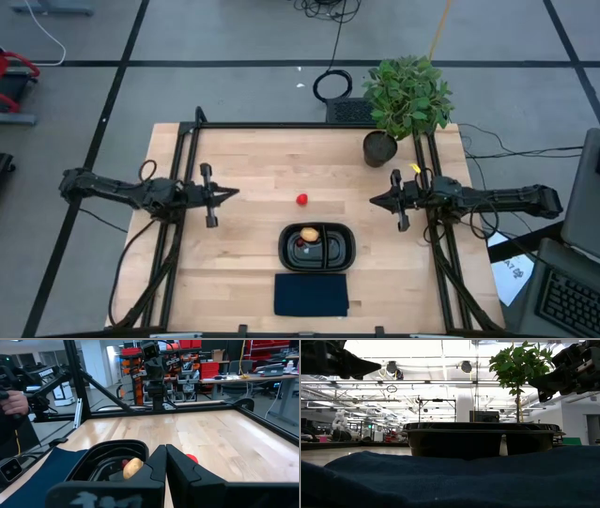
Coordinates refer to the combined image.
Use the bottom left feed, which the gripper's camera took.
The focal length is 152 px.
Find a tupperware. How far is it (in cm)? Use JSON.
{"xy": [107, 456], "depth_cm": 39.2}
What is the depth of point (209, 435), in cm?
48.9
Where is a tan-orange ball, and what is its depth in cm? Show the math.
Location: (132, 468)
Endpoints: (123, 475), (140, 459)
Apparent size = √((140 − 123)² + (475 − 459)²) = 23 px
Physical size ≈ 5.1 cm
Distance = focal length × physical size ÷ apparent size = 152 × 5.1 ÷ 23 = 33.7 cm
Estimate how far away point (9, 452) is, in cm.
177.9
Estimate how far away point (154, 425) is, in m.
0.599
